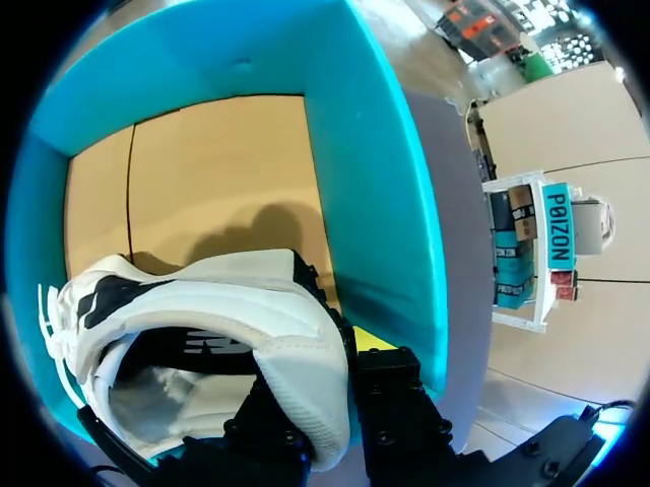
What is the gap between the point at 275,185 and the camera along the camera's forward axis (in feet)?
0.634

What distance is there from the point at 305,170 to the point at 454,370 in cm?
39.7

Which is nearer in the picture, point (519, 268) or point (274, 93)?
point (274, 93)

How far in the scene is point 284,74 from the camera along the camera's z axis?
0.524 ft

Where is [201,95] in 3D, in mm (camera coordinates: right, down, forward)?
(-146, -162, 146)

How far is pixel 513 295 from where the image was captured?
2.928 ft

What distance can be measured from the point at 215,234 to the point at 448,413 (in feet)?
1.692

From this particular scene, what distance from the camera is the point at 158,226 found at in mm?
150

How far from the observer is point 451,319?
289 millimetres

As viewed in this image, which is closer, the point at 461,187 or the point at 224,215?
the point at 224,215

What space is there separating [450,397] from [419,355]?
348mm

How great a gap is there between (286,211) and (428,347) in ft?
0.541

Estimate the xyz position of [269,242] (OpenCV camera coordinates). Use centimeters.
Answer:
(-6.5, -0.6, 19.1)

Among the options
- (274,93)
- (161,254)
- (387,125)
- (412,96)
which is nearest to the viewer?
(387,125)

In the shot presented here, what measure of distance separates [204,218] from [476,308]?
16.63 inches

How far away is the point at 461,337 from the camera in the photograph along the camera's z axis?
30.2 centimetres

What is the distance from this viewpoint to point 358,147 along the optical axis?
12.5 centimetres

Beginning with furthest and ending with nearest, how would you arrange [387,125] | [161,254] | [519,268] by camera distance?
[519,268] → [161,254] → [387,125]

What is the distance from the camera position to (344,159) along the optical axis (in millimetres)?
145

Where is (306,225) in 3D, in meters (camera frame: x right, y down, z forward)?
(-0.032, -0.023, 0.205)

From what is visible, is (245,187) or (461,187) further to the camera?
(461,187)

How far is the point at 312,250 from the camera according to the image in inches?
8.15

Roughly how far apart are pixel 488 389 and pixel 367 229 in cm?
215.5
